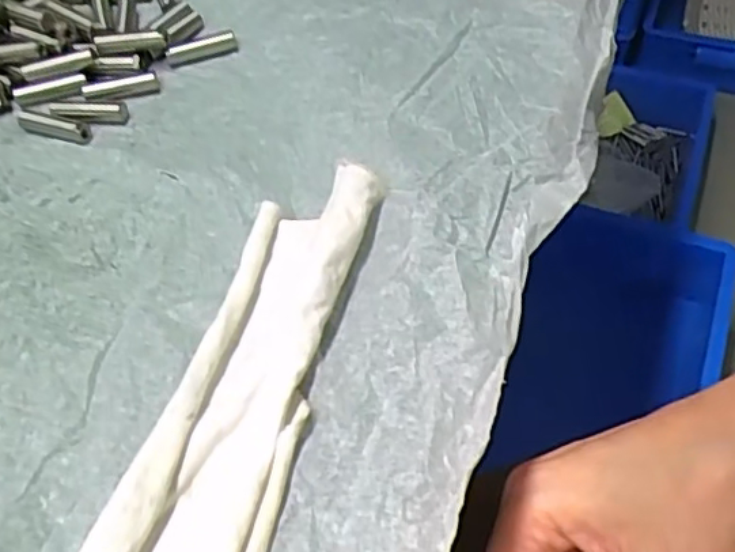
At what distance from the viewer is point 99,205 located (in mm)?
258

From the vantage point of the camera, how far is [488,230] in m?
0.227

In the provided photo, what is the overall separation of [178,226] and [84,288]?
3.5cm

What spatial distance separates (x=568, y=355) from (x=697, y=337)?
0.563 feet

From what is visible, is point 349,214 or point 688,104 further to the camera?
point 688,104

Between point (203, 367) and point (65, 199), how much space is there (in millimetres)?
97

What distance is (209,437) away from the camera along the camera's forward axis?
0.198m

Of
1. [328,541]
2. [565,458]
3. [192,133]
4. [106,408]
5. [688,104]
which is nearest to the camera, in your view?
[328,541]

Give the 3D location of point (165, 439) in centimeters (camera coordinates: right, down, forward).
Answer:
(-5.1, 4.1, 19.3)

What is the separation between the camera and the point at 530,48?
0.931 ft

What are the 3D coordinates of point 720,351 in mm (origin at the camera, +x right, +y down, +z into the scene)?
(427, 91, 927)

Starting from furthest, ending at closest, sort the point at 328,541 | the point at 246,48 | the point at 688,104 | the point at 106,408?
the point at 688,104
the point at 246,48
the point at 106,408
the point at 328,541

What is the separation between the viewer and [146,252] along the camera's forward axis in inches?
9.65

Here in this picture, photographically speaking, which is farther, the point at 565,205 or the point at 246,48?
the point at 246,48

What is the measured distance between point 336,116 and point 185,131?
5.7cm

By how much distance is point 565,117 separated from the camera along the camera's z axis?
0.266 metres

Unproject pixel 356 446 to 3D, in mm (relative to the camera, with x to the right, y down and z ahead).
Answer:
(-3, 43, 195)

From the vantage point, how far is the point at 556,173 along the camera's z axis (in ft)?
0.822

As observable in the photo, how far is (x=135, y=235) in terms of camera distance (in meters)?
0.249

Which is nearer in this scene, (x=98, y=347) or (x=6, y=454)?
(x=6, y=454)

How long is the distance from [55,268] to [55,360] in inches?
1.44

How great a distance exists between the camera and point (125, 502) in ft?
0.598

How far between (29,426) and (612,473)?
16.3 cm
